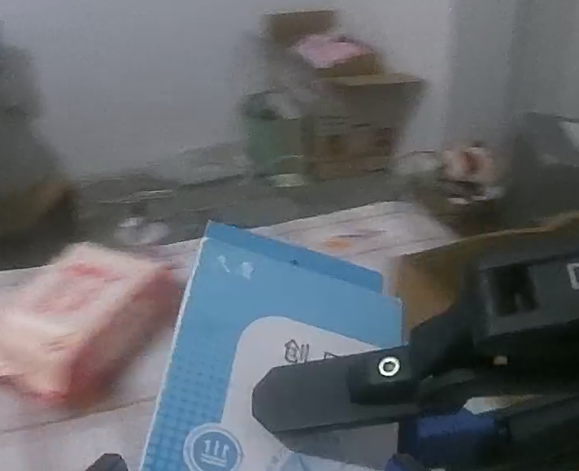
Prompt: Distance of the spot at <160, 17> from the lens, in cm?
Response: It's 191cm away.

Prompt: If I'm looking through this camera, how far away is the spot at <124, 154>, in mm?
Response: The camera is 2073mm from the spot at <124, 154>.

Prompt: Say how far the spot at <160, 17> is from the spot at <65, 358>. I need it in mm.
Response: approx 1697mm

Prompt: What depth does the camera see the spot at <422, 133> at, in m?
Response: I'd estimate 1.92m.

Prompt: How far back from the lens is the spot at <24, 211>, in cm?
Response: The camera is 148cm from the spot at <24, 211>.

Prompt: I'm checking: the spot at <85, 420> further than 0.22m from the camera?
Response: yes

